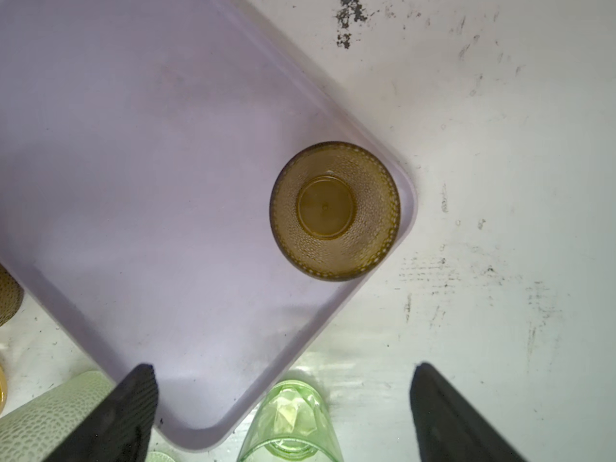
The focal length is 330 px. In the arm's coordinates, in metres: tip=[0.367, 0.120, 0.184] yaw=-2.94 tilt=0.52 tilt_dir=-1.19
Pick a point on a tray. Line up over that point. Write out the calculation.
Tray: pixel (103, 116)
Spot straight below the gripper: (303, 270)
Offset right in the picture ≈ -0.164 m
Offset up in the picture ≈ 0.119 m
Picture right, in the arm's axes = (cos(yaw), sin(yaw)) = (cos(-2.94), sin(-2.94)) = (-0.980, -0.200)
Picture up, in the arm's axes = (-sin(yaw), cos(yaw)) = (0.200, -0.980)
Move = offset right * picture right + offset up * picture up = -0.164 * (-0.980, -0.200) + 0.119 * (0.200, -0.980) = (0.185, -0.084) m
Target = tip + move = (0.367, 0.120) + (0.185, -0.084) = (0.552, 0.036) m
Length of the move = sqrt(0.185^2 + (-0.084)^2) = 0.203 m
Already lined up (within 0.02 m)? 0.203 >= 0.02, so no
